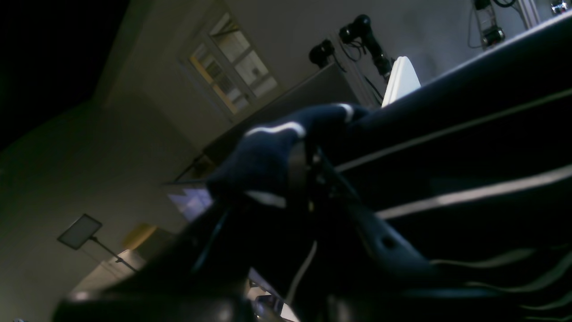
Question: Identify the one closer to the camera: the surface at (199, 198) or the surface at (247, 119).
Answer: The surface at (199, 198)

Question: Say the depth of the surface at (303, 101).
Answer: 89.3 centimeters

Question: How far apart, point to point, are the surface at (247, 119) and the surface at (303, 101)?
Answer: 25.1 centimeters

